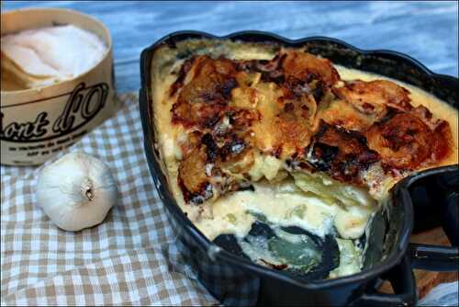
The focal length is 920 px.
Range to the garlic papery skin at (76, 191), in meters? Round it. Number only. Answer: 0.63
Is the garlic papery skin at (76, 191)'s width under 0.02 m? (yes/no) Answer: no
